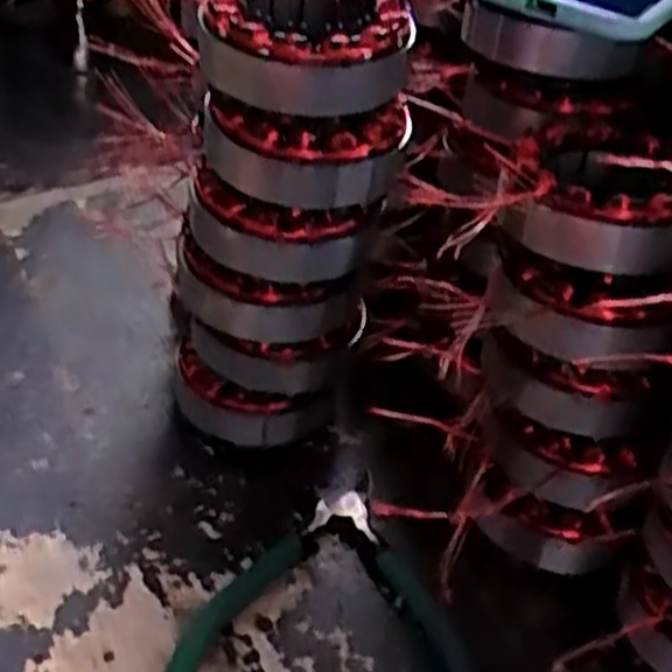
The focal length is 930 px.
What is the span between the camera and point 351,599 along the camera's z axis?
1.408 feet

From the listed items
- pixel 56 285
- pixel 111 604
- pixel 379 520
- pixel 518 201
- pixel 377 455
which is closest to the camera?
pixel 518 201

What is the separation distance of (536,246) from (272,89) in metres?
0.121

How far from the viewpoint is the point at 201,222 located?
414mm

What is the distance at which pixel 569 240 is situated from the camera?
0.370 m

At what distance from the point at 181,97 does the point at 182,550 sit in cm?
22.4

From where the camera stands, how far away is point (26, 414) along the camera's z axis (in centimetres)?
49.7

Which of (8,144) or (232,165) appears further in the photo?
(8,144)

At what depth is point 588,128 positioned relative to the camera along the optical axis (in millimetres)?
411

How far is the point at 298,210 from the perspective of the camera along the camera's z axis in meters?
0.387

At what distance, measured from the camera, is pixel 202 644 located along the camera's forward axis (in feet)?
1.294

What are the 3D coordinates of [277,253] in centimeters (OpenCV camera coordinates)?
(-2.5, -3.5, 39.9)

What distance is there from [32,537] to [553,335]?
253 millimetres

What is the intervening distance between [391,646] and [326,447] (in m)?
0.123

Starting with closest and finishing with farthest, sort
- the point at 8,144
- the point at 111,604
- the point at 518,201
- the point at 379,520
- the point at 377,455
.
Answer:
the point at 518,201
the point at 111,604
the point at 379,520
the point at 377,455
the point at 8,144

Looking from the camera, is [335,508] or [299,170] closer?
[299,170]

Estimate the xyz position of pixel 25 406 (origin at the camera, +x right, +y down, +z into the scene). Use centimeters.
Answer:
(-16.7, 3.8, 50.3)

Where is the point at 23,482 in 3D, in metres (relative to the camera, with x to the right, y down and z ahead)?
(-0.152, 0.071, 0.459)

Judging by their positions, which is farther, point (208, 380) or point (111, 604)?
point (208, 380)

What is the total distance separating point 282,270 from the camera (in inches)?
15.77

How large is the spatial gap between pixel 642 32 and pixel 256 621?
29.8 centimetres

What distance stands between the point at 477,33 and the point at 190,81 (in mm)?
145

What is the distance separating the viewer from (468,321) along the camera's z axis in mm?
377
